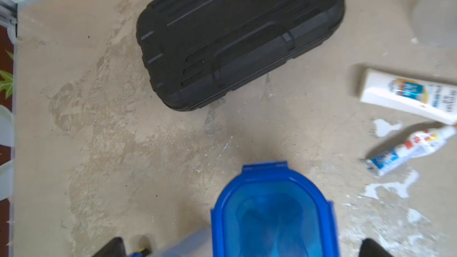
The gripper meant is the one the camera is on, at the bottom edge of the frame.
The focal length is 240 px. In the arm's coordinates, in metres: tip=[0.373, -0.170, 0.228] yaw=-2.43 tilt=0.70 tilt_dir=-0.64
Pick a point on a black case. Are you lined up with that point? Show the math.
Black case: pixel (242, 17)
Spot straight below the gripper: (260, 220)
Gap right in the image ≈ -0.024 m
Gap up in the image ≈ 0.194 m
Image right, in the arm's axes = (cos(yaw), sin(yaw)) = (cos(-2.43), sin(-2.43)) = (-0.757, -0.653)
Image up, in the arm's axes = (-sin(yaw), cos(yaw)) = (0.653, -0.757)
Move = gap right · image right + gap up · image up = -0.024 · (-0.757, -0.653) + 0.194 · (0.653, -0.757) = (0.145, -0.131) m
New position = tip + move = (0.373, -0.170) + (0.145, -0.131) = (0.518, -0.301) m
Length of the move = √(0.145² + (-0.131)²) = 0.195 m
Lined up (within 0.02 m)? 0.195 ≥ 0.02, so no
